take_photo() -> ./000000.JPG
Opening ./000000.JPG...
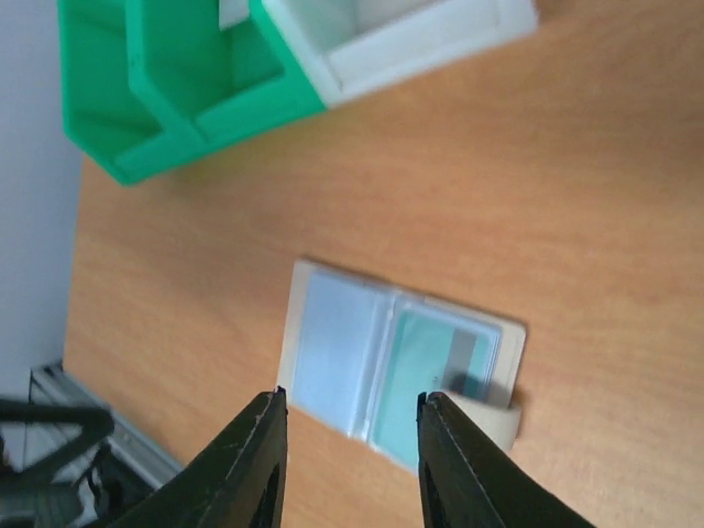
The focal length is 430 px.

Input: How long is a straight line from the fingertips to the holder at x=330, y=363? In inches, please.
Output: 8 in away.
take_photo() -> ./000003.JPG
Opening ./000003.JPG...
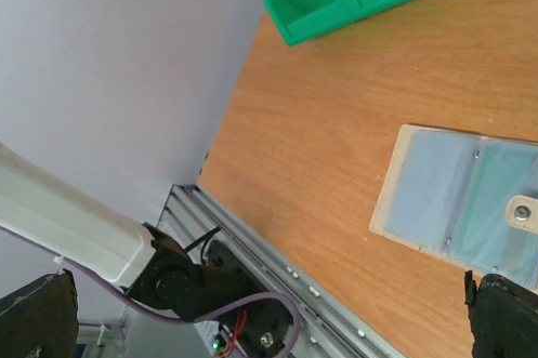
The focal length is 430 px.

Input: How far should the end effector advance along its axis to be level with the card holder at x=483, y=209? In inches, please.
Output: About 8 in.
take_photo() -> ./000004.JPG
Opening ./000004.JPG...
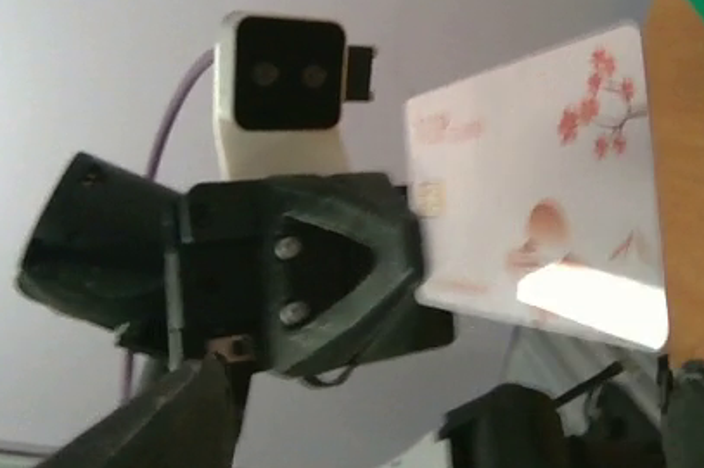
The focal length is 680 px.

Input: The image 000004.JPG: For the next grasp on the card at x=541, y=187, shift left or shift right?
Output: Going by the photo, right.
